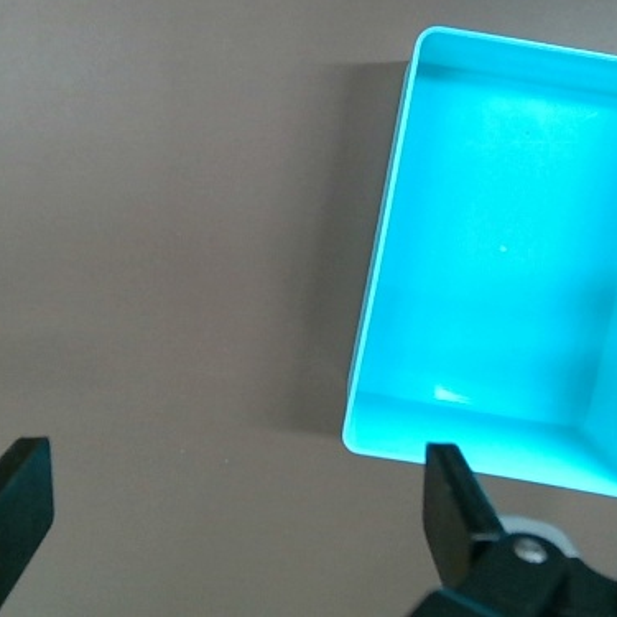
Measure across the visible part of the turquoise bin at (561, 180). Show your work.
Physical span: about 32.1 cm
Edge pixels: (508, 475), (586, 51)
Apparent span = sqrt((586 - 508)^2 + (475 - 51)^2) = 431 px
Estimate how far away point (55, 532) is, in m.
0.613
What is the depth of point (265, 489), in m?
0.600
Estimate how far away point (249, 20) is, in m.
0.545
